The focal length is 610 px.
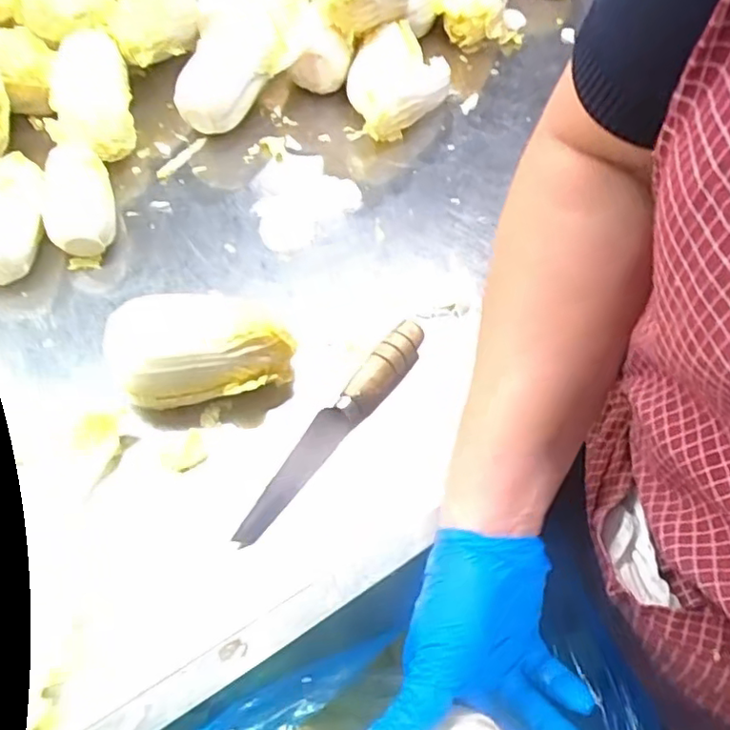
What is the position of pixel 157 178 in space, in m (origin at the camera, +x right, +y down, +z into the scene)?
(-0.194, -0.174, 0.565)

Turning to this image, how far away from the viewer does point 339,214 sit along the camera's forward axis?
0.565m

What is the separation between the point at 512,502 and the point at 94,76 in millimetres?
512

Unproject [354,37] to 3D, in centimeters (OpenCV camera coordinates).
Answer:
(-1.1, -33.9, 62.7)

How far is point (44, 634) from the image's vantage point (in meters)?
0.350

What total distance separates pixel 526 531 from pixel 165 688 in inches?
8.27

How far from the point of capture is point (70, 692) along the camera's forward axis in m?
0.329

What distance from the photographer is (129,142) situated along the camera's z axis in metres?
0.557

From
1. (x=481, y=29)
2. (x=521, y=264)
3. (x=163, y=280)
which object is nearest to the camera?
(x=521, y=264)

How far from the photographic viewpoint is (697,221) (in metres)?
0.199

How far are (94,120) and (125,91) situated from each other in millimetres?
64

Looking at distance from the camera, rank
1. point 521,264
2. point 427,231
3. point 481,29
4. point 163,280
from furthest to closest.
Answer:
point 481,29 > point 427,231 > point 163,280 > point 521,264

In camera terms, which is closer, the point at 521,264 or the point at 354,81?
the point at 521,264

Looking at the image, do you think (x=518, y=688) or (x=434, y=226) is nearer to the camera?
(x=518, y=688)

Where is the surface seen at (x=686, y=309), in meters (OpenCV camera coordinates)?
(0.113, -0.020, 0.212)

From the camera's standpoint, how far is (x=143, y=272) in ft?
1.664

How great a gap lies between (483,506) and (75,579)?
252 mm

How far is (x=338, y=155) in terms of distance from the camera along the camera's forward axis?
24.37 inches

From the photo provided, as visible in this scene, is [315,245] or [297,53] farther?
[297,53]

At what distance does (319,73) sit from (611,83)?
0.385 metres

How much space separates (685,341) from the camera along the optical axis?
0.218m

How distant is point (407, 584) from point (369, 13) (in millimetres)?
541

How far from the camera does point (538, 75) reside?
0.701m
